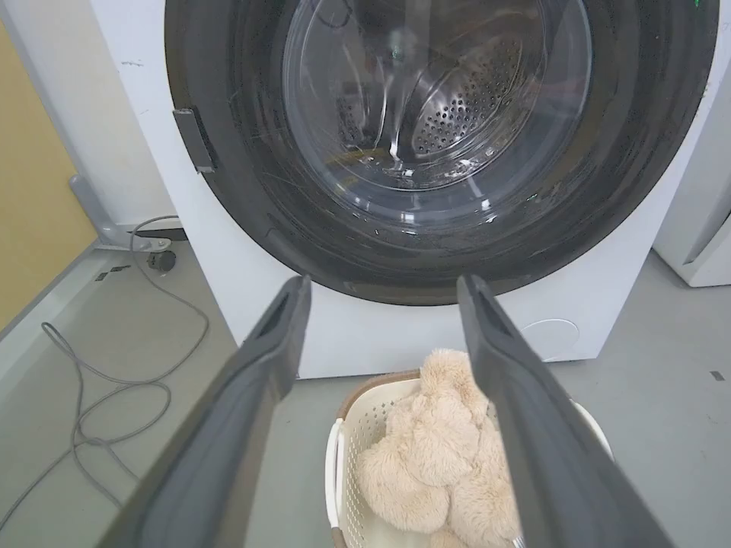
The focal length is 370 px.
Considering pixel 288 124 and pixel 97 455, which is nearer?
pixel 288 124

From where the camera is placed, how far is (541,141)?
0.411 metres

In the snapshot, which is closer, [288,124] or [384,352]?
[288,124]

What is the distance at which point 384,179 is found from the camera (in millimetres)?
459

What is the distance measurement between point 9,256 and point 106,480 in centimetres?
54.1

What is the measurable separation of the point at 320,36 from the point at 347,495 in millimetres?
486

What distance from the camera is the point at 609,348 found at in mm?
675

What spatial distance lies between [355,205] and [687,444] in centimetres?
62.1

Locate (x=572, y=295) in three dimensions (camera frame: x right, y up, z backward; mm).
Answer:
(308, -33, -529)

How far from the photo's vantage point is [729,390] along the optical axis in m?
0.577

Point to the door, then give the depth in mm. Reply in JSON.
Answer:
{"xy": [433, 115], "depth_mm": 421}

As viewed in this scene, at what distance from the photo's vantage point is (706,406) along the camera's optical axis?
56.4 centimetres

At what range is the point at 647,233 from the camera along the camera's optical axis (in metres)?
0.455

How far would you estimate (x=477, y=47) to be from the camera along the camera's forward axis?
368mm

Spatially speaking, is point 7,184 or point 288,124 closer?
point 288,124

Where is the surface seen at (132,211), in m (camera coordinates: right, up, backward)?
(-0.659, 0.177, -1.069)

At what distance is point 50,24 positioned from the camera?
769mm

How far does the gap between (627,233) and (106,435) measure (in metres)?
0.892
